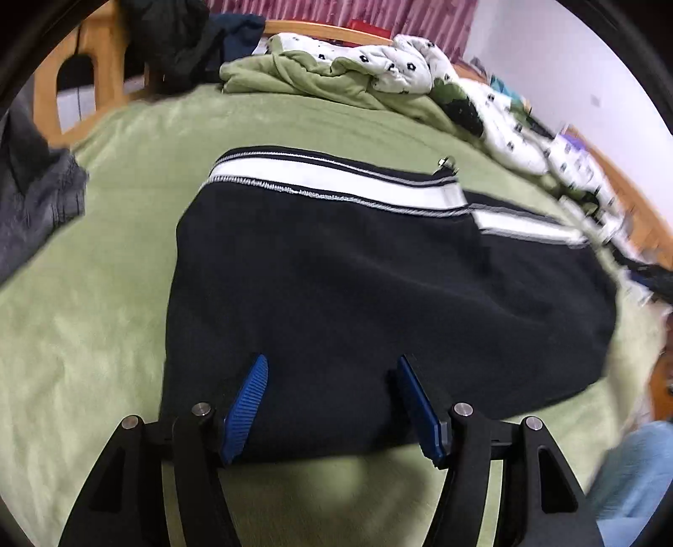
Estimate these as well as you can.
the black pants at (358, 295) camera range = 0.149 m
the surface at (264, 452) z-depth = 0.099 m
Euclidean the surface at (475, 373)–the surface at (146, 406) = 0.190 m
